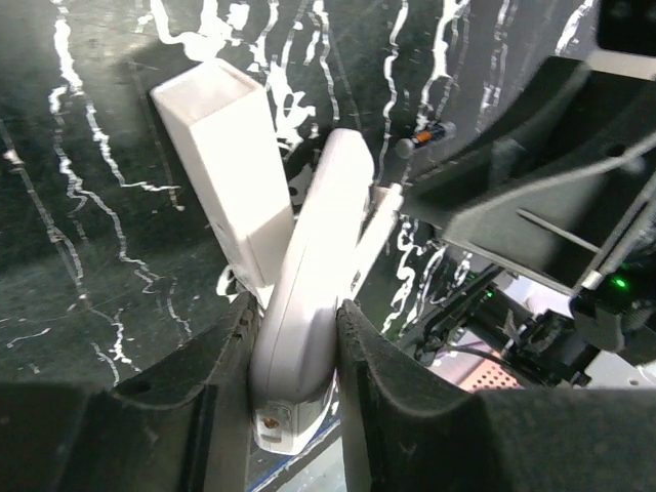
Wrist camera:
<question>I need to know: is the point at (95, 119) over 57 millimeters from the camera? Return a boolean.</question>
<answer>true</answer>
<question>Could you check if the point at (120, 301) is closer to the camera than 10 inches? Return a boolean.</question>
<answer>true</answer>
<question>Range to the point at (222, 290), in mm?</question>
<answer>211 millimeters</answer>
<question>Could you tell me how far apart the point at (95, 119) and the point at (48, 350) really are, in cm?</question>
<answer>9.0 centimeters</answer>
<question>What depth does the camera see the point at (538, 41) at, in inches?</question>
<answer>11.6 inches</answer>
